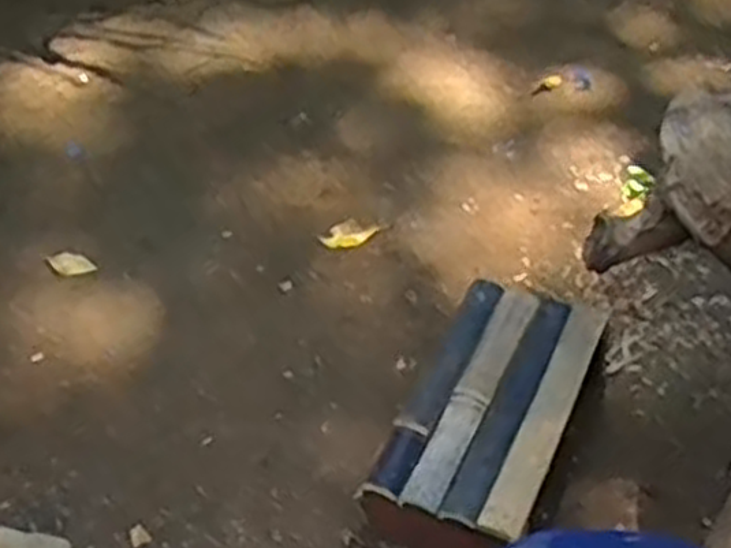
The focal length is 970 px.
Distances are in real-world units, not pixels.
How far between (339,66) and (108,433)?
0.907 metres

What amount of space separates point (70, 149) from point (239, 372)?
0.611 m

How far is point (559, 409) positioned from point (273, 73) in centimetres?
98.1

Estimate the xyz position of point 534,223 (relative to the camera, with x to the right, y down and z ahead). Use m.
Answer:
(0.265, -0.079, 1.521)

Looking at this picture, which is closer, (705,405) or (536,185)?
(705,405)

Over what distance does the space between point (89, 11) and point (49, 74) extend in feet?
0.950

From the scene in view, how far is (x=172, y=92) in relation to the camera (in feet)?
6.002

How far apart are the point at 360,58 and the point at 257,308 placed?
685 mm

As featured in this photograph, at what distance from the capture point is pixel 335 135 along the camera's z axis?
5.630ft

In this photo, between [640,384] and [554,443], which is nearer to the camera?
[554,443]

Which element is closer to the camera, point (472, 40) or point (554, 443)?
point (554, 443)

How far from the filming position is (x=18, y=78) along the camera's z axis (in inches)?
73.81

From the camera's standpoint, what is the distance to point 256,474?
1218mm

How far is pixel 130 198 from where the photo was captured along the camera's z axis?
1.614 meters

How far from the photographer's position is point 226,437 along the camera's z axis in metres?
1.263

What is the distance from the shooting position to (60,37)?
2005 mm

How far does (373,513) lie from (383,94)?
2.993ft

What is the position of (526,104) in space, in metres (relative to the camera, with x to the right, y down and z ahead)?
(0.292, -0.306, 1.767)

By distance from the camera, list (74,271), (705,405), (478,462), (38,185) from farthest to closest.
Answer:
(38,185) → (74,271) → (705,405) → (478,462)

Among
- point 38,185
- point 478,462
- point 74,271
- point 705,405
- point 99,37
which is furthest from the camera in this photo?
point 99,37

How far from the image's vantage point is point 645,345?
1317 millimetres

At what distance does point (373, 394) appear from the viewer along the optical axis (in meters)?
1.294

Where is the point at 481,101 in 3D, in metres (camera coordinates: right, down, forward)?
(0.210, -0.311, 1.771)
